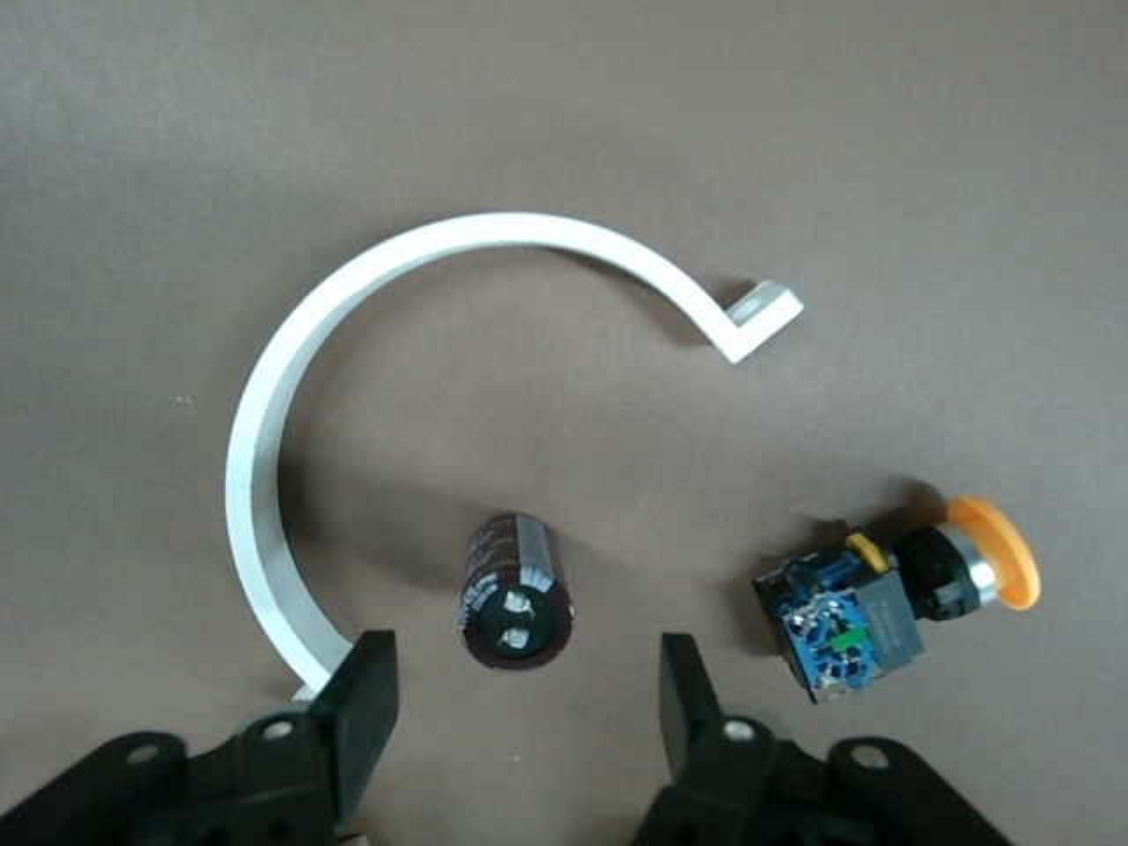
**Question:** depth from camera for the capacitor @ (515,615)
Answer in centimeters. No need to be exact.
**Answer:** 17 centimeters

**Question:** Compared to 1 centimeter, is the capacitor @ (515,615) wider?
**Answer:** yes

